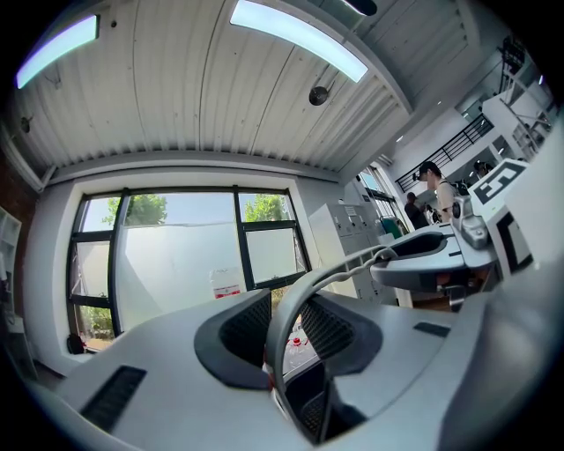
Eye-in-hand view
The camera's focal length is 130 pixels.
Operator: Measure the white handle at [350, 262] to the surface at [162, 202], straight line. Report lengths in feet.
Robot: 7.3 ft
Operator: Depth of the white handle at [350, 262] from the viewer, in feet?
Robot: 0.4 ft
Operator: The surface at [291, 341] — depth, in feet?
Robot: 3.6 ft
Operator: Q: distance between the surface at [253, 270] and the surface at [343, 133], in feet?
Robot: 8.0 ft
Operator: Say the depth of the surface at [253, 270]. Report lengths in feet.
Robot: 5.3 ft
